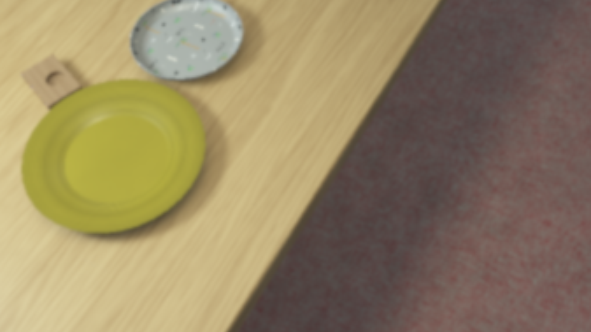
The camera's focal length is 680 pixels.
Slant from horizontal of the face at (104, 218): 15°
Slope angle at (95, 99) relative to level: 14°
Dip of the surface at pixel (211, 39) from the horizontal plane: 0°
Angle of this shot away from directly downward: 34°
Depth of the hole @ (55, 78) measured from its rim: 0.6 cm
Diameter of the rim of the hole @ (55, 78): 2.2 cm
